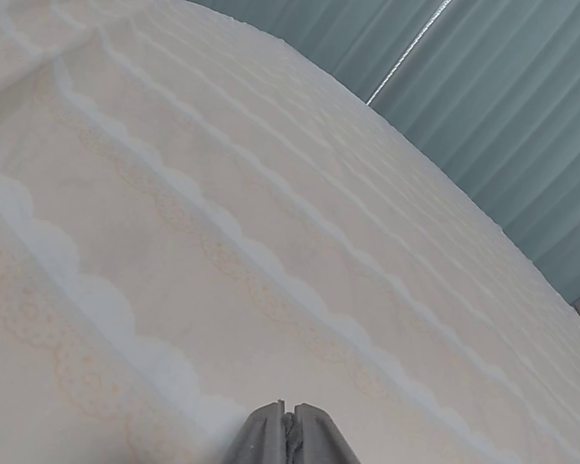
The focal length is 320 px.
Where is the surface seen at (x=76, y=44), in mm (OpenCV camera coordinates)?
(-166, -148, 205)

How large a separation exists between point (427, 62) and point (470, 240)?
973 millimetres

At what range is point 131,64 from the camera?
0.776 feet

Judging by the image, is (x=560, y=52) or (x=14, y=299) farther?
(x=560, y=52)

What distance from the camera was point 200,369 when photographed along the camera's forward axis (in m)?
0.102

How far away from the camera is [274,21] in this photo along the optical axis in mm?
1326

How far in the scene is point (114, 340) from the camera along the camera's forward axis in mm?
91

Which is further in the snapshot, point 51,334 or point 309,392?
point 309,392

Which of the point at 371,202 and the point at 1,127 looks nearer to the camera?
the point at 1,127

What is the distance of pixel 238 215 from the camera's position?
0.575 ft

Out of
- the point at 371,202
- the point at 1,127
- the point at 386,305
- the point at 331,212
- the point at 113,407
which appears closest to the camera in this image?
the point at 113,407

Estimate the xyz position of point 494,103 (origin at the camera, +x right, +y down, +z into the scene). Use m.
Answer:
(0.793, -0.504, 1.096)

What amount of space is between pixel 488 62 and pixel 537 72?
196 millimetres

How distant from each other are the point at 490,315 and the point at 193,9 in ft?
2.453

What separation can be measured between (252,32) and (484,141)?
0.958 metres

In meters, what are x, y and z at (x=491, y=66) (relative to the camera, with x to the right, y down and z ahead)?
(0.772, -0.641, 1.056)

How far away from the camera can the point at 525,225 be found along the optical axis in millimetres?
1193

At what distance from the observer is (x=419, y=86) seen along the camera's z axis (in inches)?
46.87

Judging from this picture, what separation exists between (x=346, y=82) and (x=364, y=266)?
4.191ft

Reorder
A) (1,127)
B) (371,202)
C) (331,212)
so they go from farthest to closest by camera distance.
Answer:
1. (371,202)
2. (331,212)
3. (1,127)

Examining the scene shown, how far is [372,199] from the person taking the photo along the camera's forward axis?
329mm

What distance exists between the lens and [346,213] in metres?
0.261

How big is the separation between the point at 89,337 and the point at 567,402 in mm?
478
